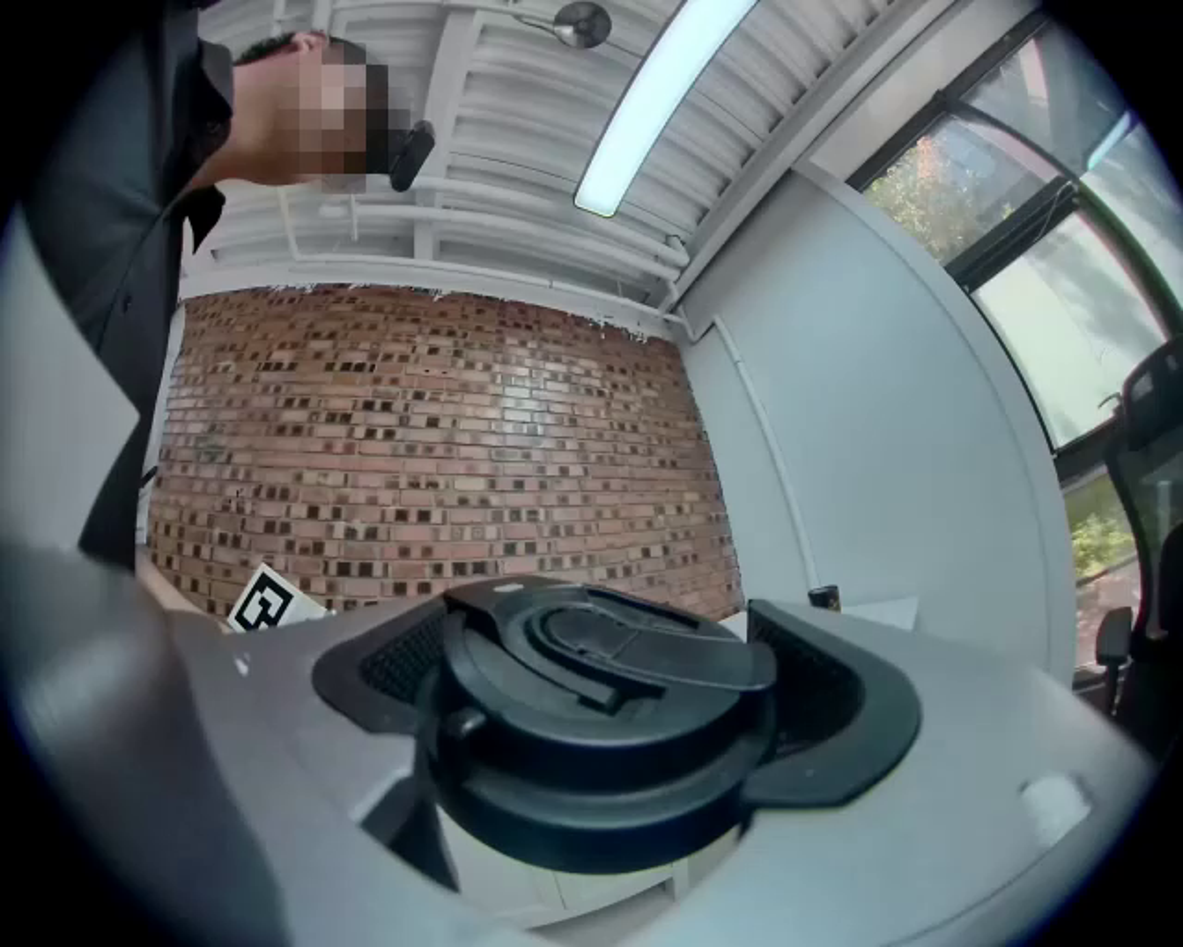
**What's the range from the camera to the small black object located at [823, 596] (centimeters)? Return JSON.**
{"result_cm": 55}

